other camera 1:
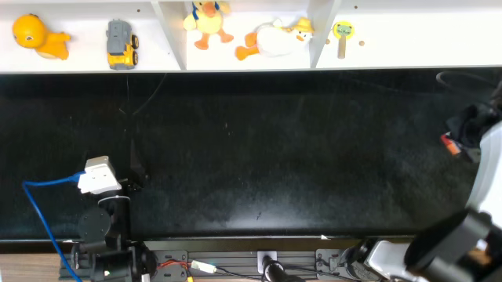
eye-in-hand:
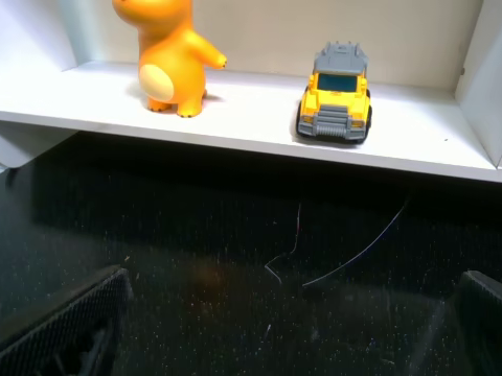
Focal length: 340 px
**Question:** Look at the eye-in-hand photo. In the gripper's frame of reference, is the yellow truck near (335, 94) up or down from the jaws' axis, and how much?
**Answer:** up 2.1 centimetres

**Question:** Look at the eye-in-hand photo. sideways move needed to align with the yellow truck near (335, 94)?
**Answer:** right 3.7 centimetres

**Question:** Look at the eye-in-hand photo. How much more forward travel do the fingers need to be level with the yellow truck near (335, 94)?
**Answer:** ~20.6 centimetres

